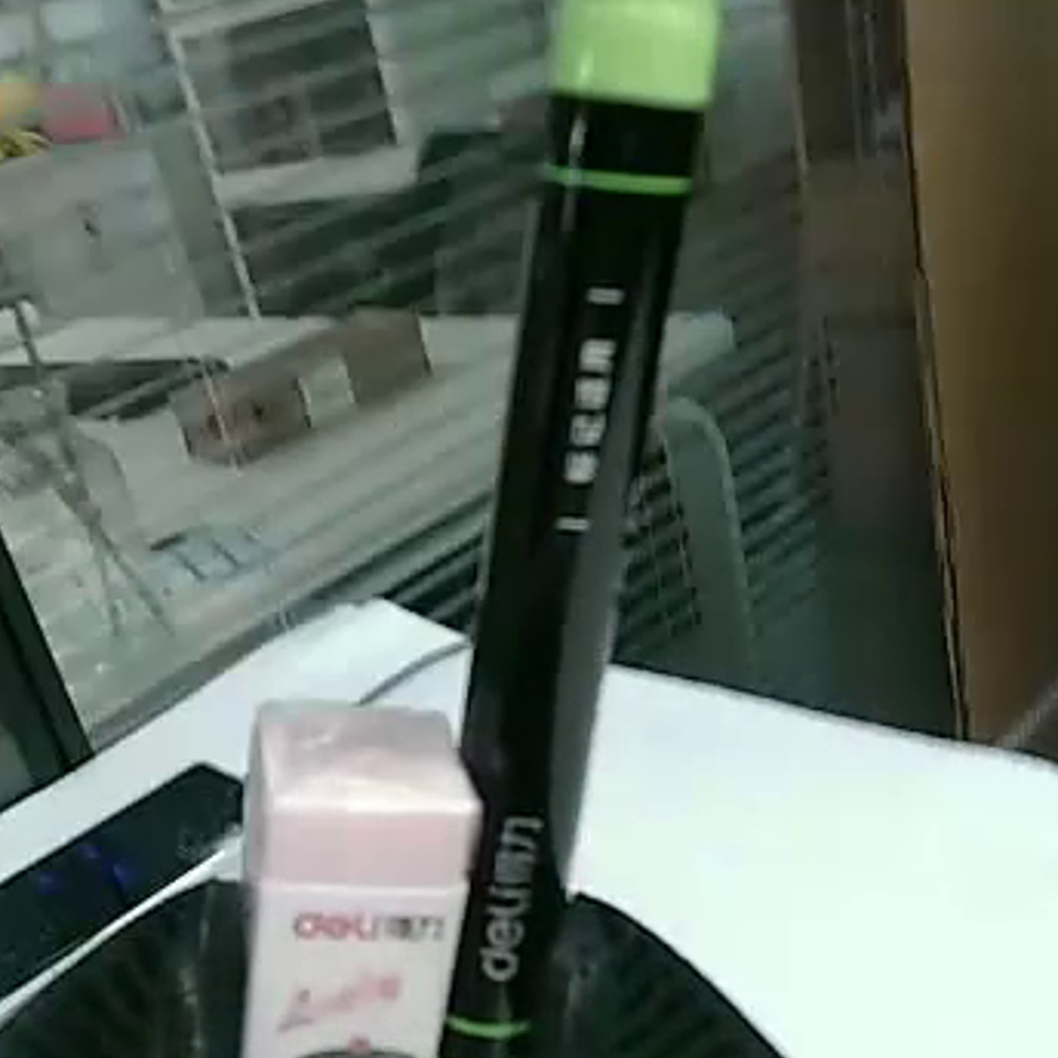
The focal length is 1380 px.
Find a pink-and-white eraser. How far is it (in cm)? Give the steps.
Position in the image: (339, 1034)
Edge pixels: (246, 1019), (442, 1031)
Size in the image = √((442 - 246)² + (1031 - 1019)²) = 196 px
True size ≈ 1.9 cm
Depth = focal length · true size / size in the image = 1380 · 1.9 / 196 = 13.4 cm
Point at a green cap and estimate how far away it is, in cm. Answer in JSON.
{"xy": [635, 41], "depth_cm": 10.2}
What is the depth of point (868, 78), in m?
1.033
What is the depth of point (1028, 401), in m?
1.237
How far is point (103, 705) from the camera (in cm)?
78.2
